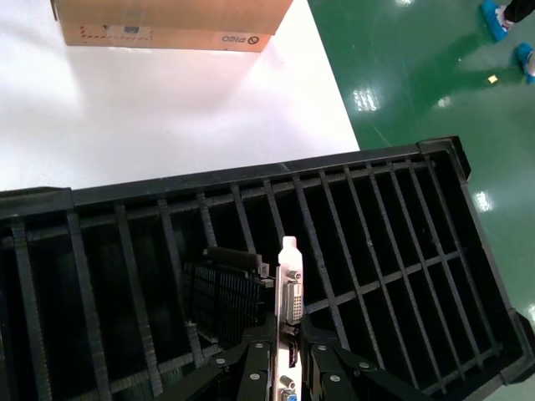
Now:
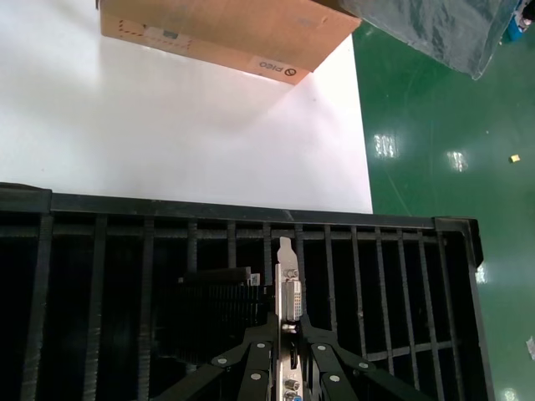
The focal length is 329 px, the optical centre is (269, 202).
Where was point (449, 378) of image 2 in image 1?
[462, 283]
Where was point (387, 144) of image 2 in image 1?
[364, 94]
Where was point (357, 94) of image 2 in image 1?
[322, 47]
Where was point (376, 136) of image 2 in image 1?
[352, 90]
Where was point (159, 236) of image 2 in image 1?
[173, 211]
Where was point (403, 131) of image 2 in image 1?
[377, 78]
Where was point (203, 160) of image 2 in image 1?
[193, 142]
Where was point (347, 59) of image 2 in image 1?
[305, 16]
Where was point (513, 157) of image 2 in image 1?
[490, 78]
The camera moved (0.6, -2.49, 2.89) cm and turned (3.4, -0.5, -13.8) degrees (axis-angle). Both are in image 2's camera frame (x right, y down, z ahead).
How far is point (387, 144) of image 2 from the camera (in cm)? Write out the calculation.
Same point in image 1: (364, 94)
Lens distortion: small
Corrected for the turn = (364, 94) rotated by (-3.4, 0.5, 13.8) degrees = (386, 140)
Parallax in y = 140 - 144 = -4 px, too small to triangulate
Depth by eye ≈ 168.7 cm
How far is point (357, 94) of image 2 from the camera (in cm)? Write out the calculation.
Same point in image 1: (322, 47)
Lens distortion: small
Corrected for the turn = (322, 47) rotated by (-3.4, 0.5, 13.8) degrees = (356, 87)
Parallax in y = 87 - 94 = -7 px, too small to triangulate
Depth by eye ≈ 62.7 cm
